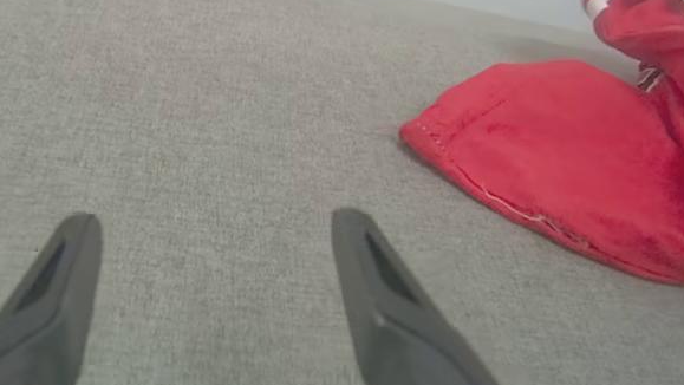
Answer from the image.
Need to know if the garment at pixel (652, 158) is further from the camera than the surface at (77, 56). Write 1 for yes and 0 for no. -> 1
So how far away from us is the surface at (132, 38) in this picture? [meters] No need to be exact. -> ~0.25 meters
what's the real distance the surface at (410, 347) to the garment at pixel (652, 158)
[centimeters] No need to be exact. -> ~23 centimeters
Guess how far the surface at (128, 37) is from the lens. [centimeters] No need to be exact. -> ~25 centimeters
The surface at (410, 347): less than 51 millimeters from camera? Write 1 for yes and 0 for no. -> 0
